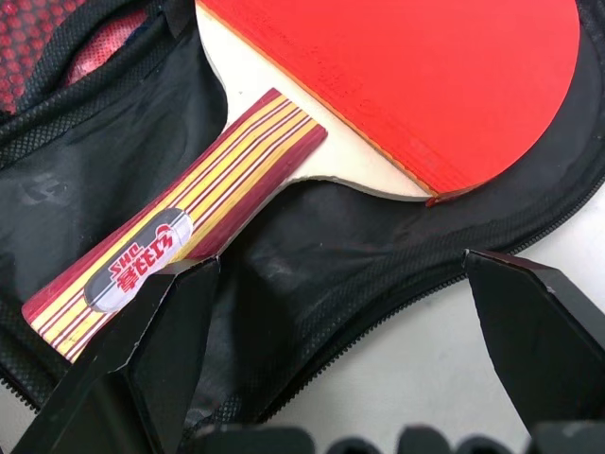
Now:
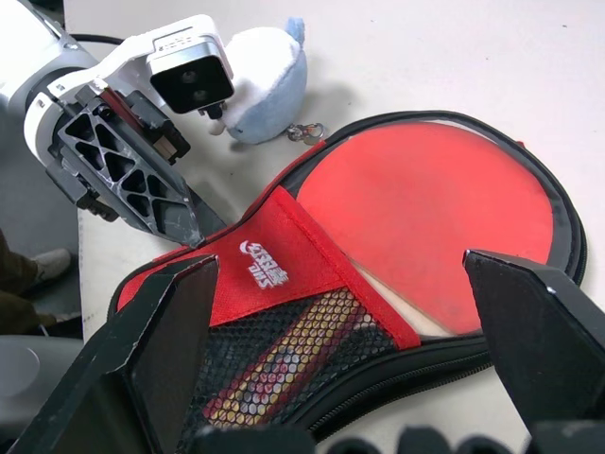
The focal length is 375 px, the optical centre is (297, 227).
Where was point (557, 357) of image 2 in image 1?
on the gripper
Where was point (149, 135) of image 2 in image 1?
out of view
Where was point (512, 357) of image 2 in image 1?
on the gripper
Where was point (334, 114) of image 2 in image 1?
out of view
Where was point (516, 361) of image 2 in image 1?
on the gripper
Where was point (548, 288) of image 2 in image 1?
on the gripper
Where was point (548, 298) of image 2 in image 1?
on the gripper
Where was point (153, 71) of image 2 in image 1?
out of view
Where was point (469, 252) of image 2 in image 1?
on the gripper
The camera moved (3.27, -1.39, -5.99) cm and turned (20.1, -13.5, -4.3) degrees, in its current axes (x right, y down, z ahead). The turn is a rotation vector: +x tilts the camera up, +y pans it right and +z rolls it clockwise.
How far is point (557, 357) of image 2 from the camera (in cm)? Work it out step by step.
In image 1: it moves with the camera, so can't triangulate
Depth ≈ 6.7 cm
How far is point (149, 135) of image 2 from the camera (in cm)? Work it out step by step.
In image 1: out of view, so can't triangulate
Depth ≈ 19.2 cm
